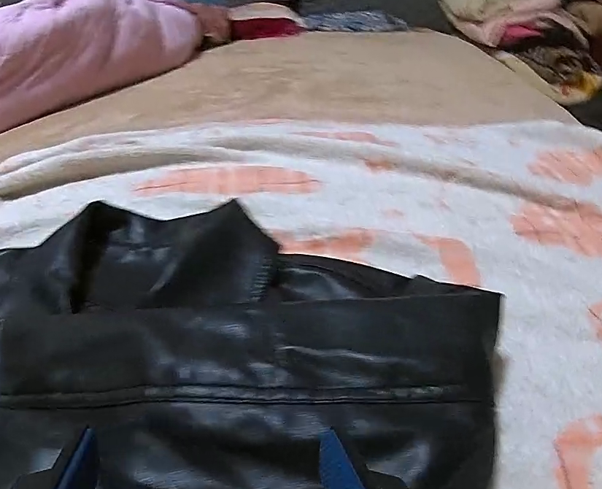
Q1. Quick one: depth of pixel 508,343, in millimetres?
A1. 239

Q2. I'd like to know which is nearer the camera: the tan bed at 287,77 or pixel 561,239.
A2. pixel 561,239

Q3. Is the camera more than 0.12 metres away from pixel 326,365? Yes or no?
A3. yes

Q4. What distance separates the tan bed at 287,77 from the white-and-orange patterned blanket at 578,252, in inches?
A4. 27

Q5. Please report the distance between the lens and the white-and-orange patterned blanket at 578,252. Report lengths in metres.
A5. 0.31

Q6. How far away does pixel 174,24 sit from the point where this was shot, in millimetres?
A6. 1121

